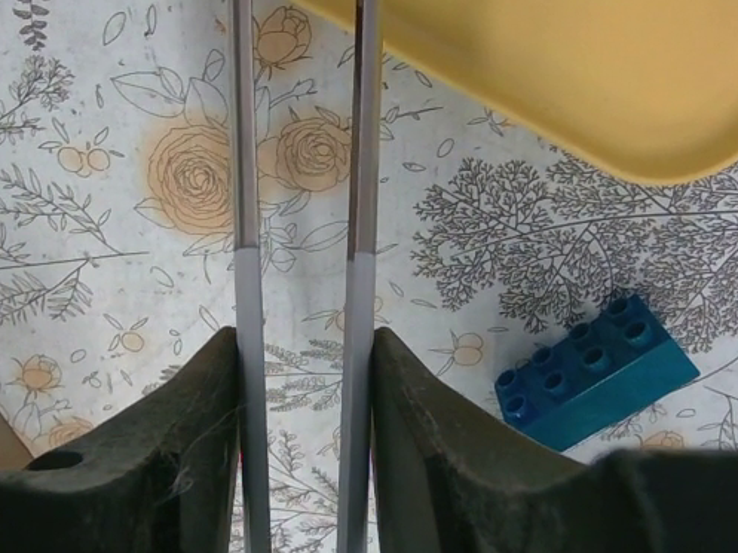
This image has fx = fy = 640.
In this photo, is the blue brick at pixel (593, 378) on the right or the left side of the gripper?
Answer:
right
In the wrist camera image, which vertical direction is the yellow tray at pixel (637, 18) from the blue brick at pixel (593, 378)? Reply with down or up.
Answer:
up
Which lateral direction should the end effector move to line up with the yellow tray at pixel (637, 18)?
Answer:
right
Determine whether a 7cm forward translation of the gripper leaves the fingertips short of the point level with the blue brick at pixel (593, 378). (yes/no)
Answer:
No
